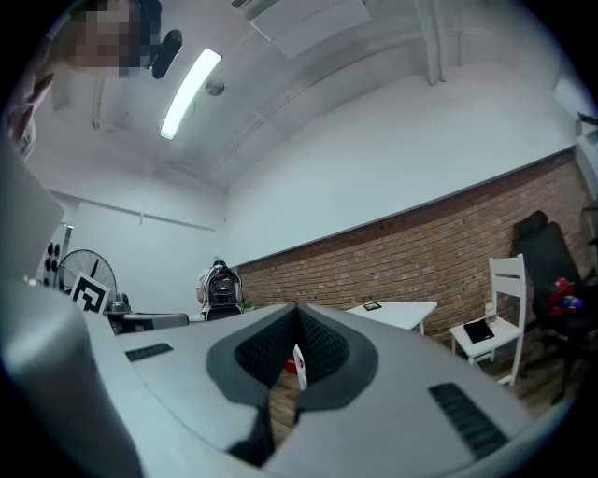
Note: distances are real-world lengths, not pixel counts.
Distance (the spot at pixel [412, 273], the spot at pixel [330, 154]) = 1.44m
distance from camera to the spot at pixel [404, 273] = 1.00m
3D distance between the spot at pixel [404, 273] and the spot at pixel [356, 148] = 1.28m
the spot at pixel [412, 273] distance from lens = 0.96m
